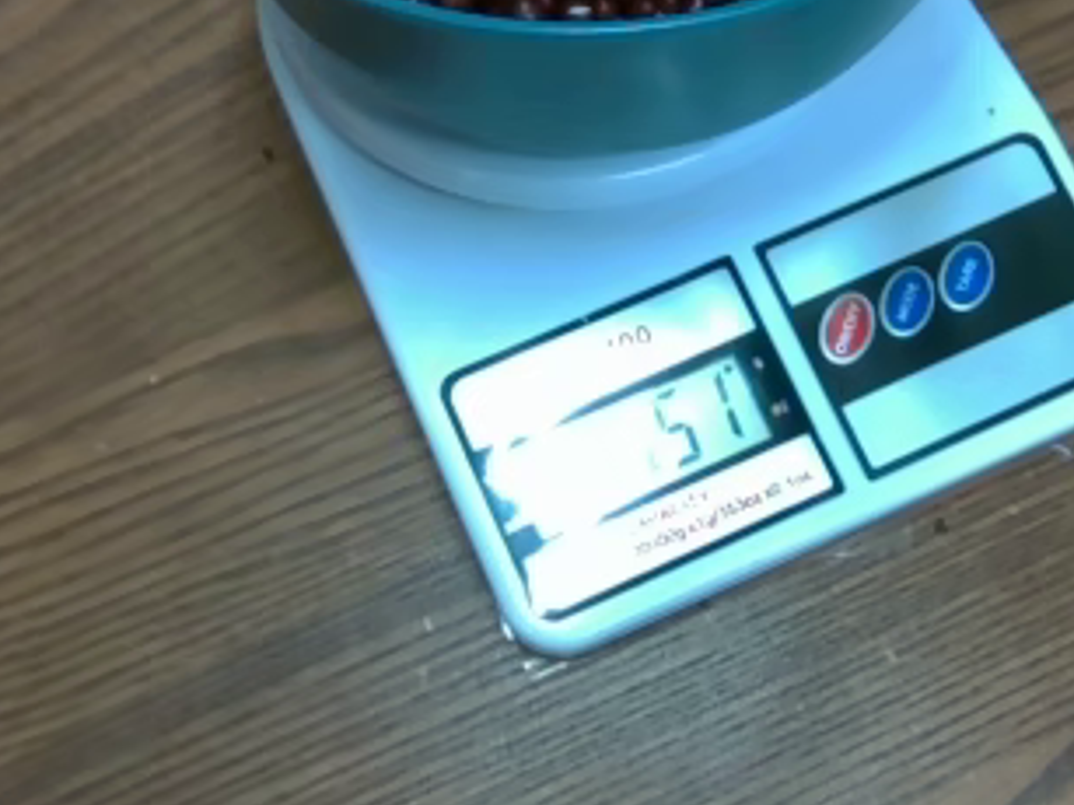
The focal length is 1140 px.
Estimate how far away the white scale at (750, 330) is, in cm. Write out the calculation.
Real size ≈ 15.0 cm
Edges: (387, 342), (1013, 70)
Size in the image = √((1013 − 387)² + (342 − 70)²) = 683 px
Distance = focal length × real size / size in the image = 1140 × 15.0 / 683 = 25.0 cm
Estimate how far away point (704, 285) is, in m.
0.240
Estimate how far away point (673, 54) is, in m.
0.170
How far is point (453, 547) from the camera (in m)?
0.247
